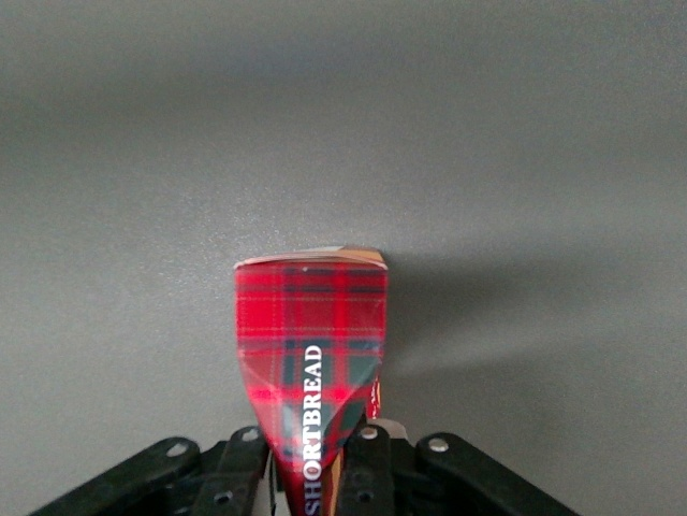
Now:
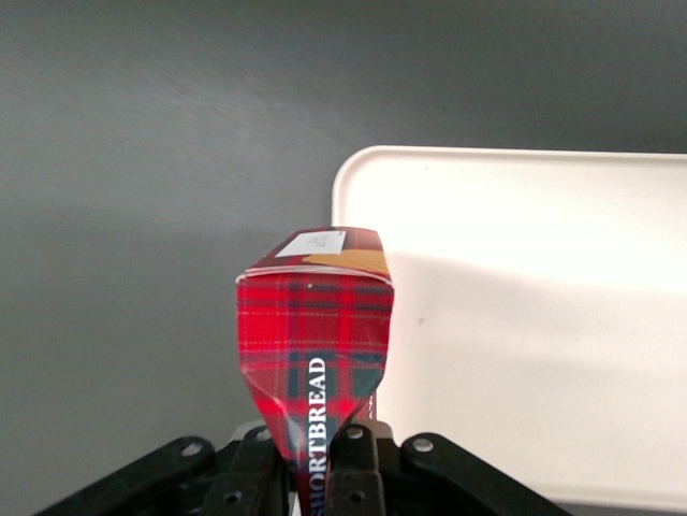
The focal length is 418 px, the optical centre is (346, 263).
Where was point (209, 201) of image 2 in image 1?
[606, 344]
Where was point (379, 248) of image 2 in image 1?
moved
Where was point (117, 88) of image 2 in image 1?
[424, 234]
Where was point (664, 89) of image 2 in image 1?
out of view
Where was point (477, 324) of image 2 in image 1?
out of view
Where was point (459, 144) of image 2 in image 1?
out of view
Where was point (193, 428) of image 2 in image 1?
out of view
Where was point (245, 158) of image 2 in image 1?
[641, 265]
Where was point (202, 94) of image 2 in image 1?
[551, 198]
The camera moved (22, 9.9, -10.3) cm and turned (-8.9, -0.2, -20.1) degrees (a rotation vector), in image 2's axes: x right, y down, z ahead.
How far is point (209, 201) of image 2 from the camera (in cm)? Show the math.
Same point in image 1: (606, 344)
Lens distortion: small
With the camera's turn undone = (606, 344) rotated by (8.9, 0.2, 20.1) degrees = (568, 361)
Disparity in x = 568 − 209 = 359 px
Pixels from centre = 568 − 346 = 222 px
Depth = (focal length × move right − pixels from centre × move ahead) / disparity = (418 × 22 − 222 × (-10.3)) / 359 = (9196 − (-2286.6)) / 359 = 11482.6 / 359 = 32.0 cm
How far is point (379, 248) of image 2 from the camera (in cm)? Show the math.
Same point in image 1: it moved, so can't triangulate
Depth by eye ≈ 13.6 cm
